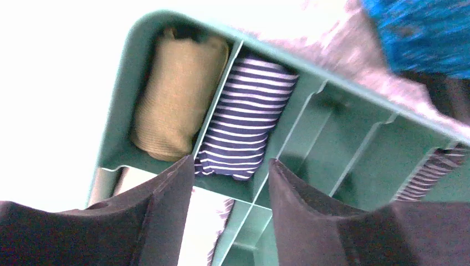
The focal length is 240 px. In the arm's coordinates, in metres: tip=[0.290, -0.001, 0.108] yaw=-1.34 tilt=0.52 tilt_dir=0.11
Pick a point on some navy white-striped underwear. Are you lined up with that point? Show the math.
Navy white-striped underwear: pixel (260, 84)
Spot straight below the gripper: (228, 136)
Offset right in the picture ≈ 0.024 m
Offset up in the picture ≈ 0.040 m
Picture right, in the arm's axes = (cos(yaw), sin(yaw)) = (cos(-1.34), sin(-1.34)) = (0.229, -0.973)
Picture up, in the arm's axes = (-sin(yaw), cos(yaw)) = (0.973, 0.229)
Move = offset right · picture right + offset up · picture up = 0.024 · (0.229, -0.973) + 0.040 · (0.973, 0.229) = (0.044, -0.014) m
Target = tip + move = (0.290, -0.001) + (0.044, -0.014) = (0.334, -0.015) m
Distance to move = √(0.044² + (-0.014)²) = 0.046 m
Lined up (within 0.02 m)? 0.046 ≥ 0.02, so no
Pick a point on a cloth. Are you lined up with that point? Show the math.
Cloth: pixel (190, 62)
Spot straight below the gripper: (228, 136)
Offset right in the picture ≈ -0.025 m
Offset up in the picture ≈ 0.057 m
Picture right, in the arm's axes = (cos(yaw), sin(yaw)) = (cos(-1.34), sin(-1.34)) = (0.229, -0.973)
Picture up, in the arm's axes = (-sin(yaw), cos(yaw)) = (0.973, 0.229)
Move = offset right · picture right + offset up · picture up = -0.025 · (0.229, -0.973) + 0.057 · (0.973, 0.229) = (0.050, 0.037) m
Target = tip + move = (0.290, -0.001) + (0.050, 0.037) = (0.340, 0.036) m
Distance to move = √(0.050² + 0.037²) = 0.062 m
Lined up (within 0.02 m)? 0.062 ≥ 0.02, so no
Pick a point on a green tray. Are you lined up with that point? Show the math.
Green tray: pixel (351, 141)
Spot straight below the gripper: (228, 136)
Offset right in the picture ≈ 0.104 m
Offset up in the picture ≈ -0.009 m
Picture right, in the arm's axes = (cos(yaw), sin(yaw)) = (cos(-1.34), sin(-1.34)) = (0.229, -0.973)
Picture up, in the arm's axes = (-sin(yaw), cos(yaw)) = (0.973, 0.229)
Move = offset right · picture right + offset up · picture up = 0.104 · (0.229, -0.973) + (-0.009) · (0.973, 0.229) = (0.015, -0.103) m
Target = tip + move = (0.290, -0.001) + (0.015, -0.103) = (0.305, -0.104) m
Distance to move = √(0.015² + (-0.103)²) = 0.104 m
Lined up (within 0.02 m)? 0.104 ≥ 0.02, so no
